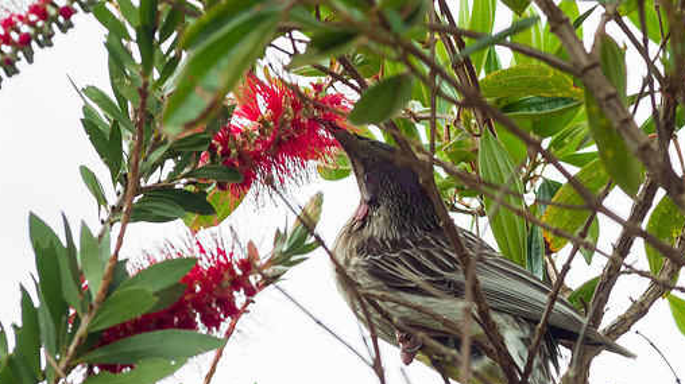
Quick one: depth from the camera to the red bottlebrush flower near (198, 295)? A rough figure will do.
574 mm

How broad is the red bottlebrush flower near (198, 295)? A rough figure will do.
42 mm

